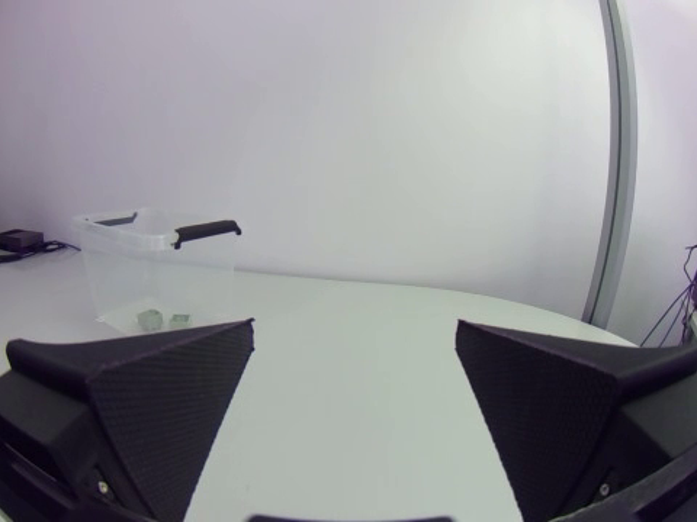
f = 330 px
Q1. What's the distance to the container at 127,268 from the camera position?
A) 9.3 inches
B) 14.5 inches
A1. B

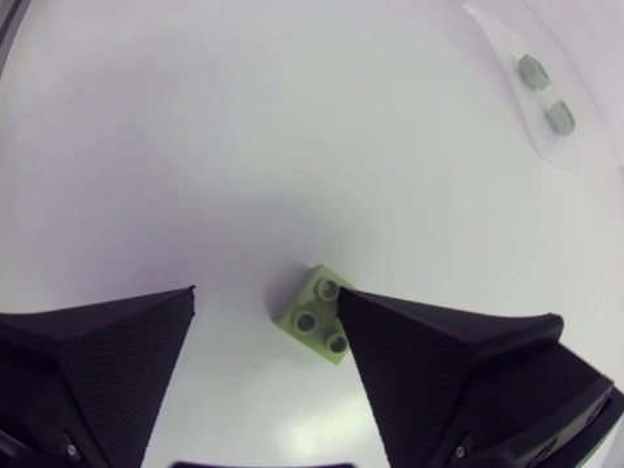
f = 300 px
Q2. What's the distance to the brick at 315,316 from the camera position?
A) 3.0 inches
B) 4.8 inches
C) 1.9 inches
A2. B

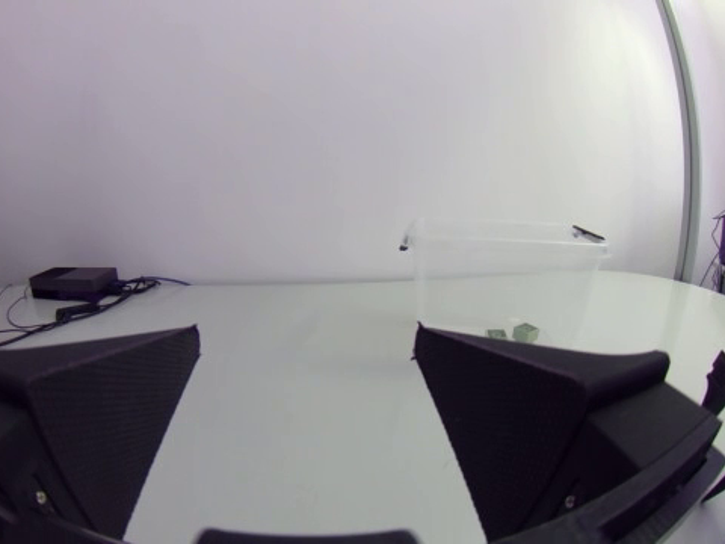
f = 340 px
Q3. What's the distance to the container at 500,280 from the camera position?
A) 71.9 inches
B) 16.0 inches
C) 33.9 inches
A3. B

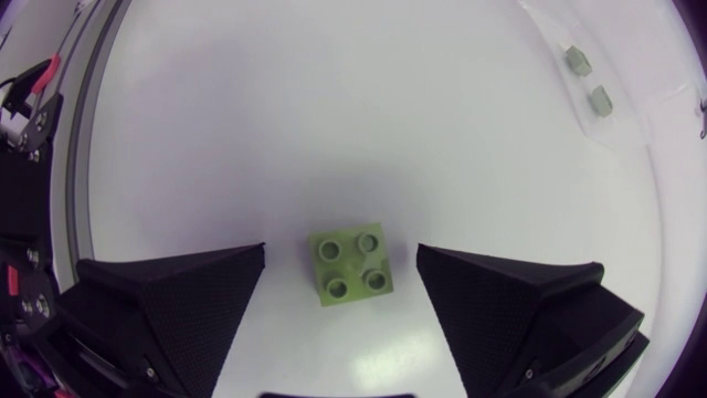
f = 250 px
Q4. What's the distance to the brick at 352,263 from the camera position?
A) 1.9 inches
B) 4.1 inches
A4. B

